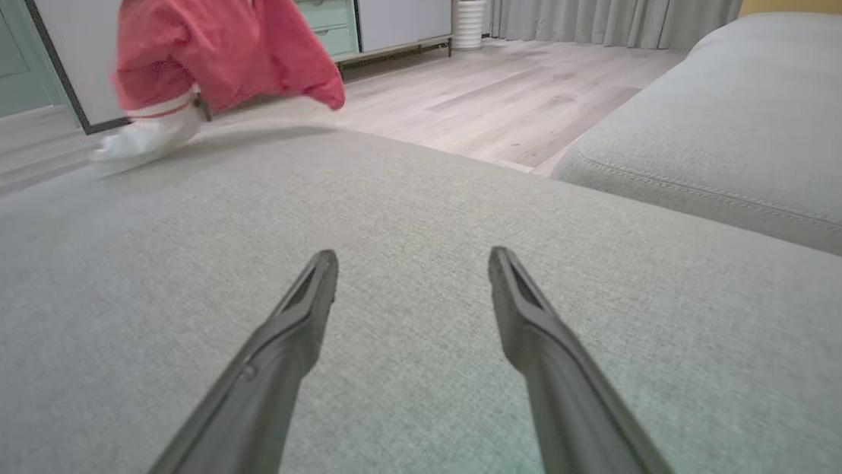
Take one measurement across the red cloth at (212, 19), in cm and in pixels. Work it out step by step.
True size: about 17.9 cm
Edge pixels: (118, 19), (303, 19)
Size in pixels = 303 - 118 = 185 px
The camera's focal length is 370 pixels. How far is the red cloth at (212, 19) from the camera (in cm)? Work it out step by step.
Distance from the camera = focal length * true size / size in pixels = 370 * 17.9 / 185 = 35.8 cm
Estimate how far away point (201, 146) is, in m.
0.43
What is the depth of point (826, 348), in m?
0.15
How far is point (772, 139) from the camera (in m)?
0.40
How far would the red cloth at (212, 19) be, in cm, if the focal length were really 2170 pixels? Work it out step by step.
Distance from the camera = focal length * true size / size in pixels = 2170 * 17.9 / 185 = 210.0 cm
